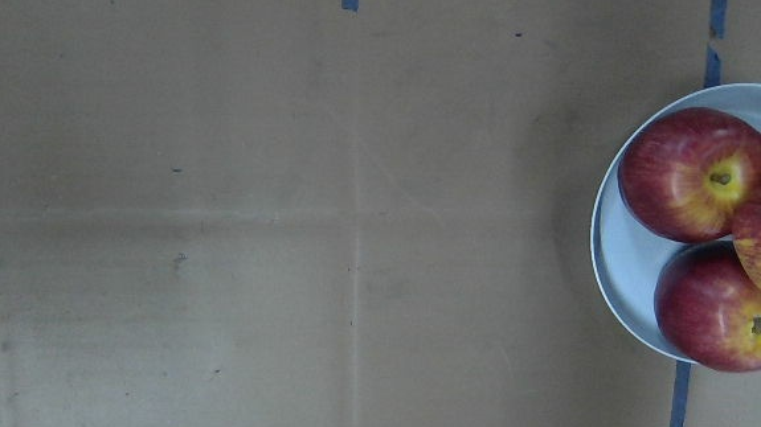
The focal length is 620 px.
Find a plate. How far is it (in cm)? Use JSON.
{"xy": [630, 255], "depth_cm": 40.8}
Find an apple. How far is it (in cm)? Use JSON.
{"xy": [691, 165], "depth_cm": 34.0}
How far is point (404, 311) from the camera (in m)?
0.42
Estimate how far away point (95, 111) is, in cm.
40.4
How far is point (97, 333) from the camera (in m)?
0.43
